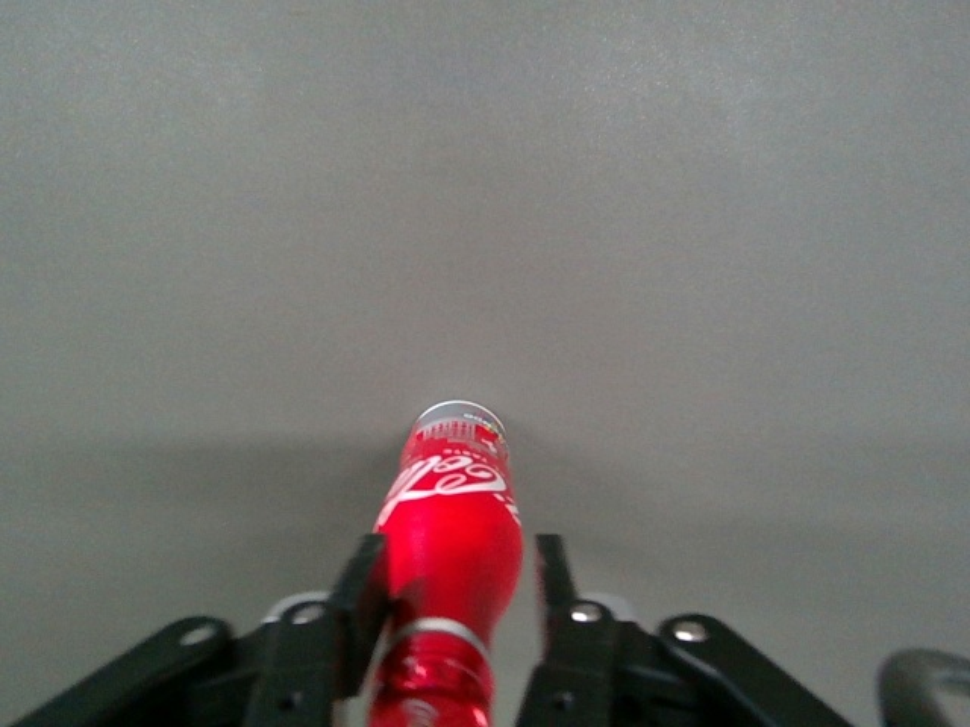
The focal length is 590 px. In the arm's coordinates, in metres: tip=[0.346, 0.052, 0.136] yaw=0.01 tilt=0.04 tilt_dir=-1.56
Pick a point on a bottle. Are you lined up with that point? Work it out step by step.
Bottle: at (452, 508)
Where the gripper would land: (455, 564)
Gap right in the image ~ -0.001 m
Gap up in the image ~ 0.010 m
Image right, in the arm's axes = (cos(yaw), sin(yaw)) = (cos(0.01), sin(0.01)) = (1.000, 0.010)
Image up, in the arm's axes = (-sin(yaw), cos(yaw)) = (-0.010, 1.000)
Move = gap right * image right + gap up * image up = -0.001 * (1.000, 0.010) + 0.010 * (-0.010, 1.000) = (-0.001, 0.010) m
Goal = tip + move = (0.346, 0.052) + (-0.001, 0.010) = (0.345, 0.062) m
Distance to move = sqrt((-0.001)**2 + 0.010**2) = 0.010 m
Lined up (within 0.02 m)? 0.010 < 0.02, so yes
